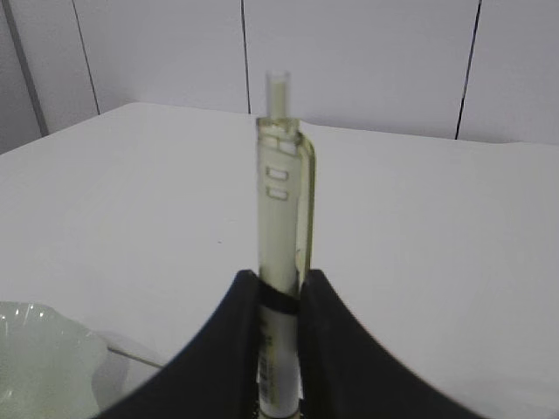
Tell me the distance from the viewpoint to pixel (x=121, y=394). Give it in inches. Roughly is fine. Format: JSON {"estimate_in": 12}
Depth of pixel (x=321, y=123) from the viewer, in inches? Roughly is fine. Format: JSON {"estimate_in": 33}
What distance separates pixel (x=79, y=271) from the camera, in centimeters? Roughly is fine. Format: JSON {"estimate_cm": 44}
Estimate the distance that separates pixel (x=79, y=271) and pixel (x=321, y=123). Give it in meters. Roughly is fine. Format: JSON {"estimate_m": 0.53}
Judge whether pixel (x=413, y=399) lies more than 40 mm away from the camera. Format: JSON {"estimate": true}
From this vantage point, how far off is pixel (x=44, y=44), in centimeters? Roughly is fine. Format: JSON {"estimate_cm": 103}
